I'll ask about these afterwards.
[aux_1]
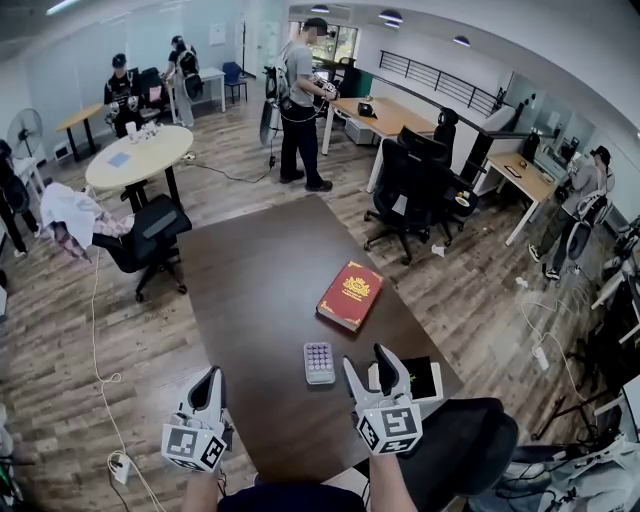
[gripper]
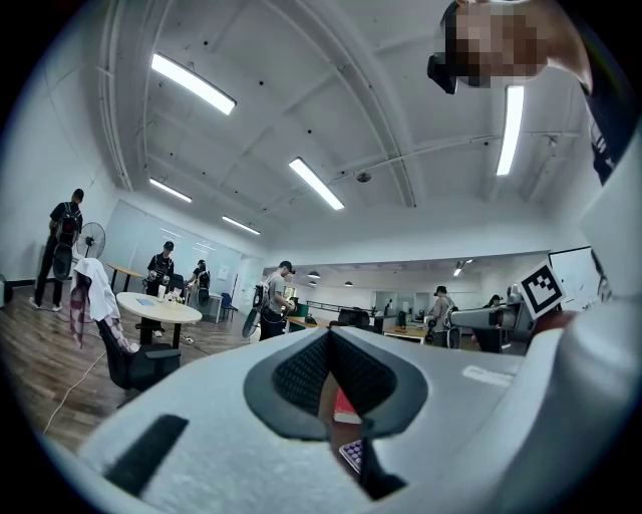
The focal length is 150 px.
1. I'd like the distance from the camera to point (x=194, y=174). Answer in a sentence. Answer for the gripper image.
Seen from the camera, point (x=194, y=174) lies at a depth of 3.07 m.
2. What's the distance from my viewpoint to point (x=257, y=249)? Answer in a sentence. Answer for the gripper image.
Point (x=257, y=249) lies at roughly 5.46 m from the camera.
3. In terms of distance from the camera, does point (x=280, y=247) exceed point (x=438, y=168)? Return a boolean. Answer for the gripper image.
true
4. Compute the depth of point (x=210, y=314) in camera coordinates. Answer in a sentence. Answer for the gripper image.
From the lens, point (x=210, y=314) is about 3.80 m away.
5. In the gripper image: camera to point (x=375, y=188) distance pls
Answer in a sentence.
Along the camera's viewing axis, point (x=375, y=188) is 3.05 m out.
